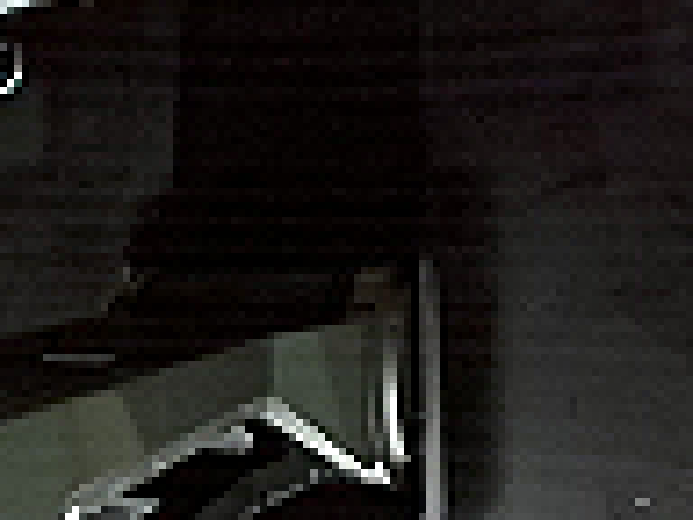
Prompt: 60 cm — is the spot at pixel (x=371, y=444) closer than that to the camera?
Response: Yes.

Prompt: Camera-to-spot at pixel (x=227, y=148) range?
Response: It's roughly 47.1 cm from the lens.

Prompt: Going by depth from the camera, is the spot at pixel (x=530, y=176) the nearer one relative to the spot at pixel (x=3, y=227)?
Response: Yes.

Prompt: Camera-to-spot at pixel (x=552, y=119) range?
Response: The spot at pixel (x=552, y=119) sits about 39.5 cm away.

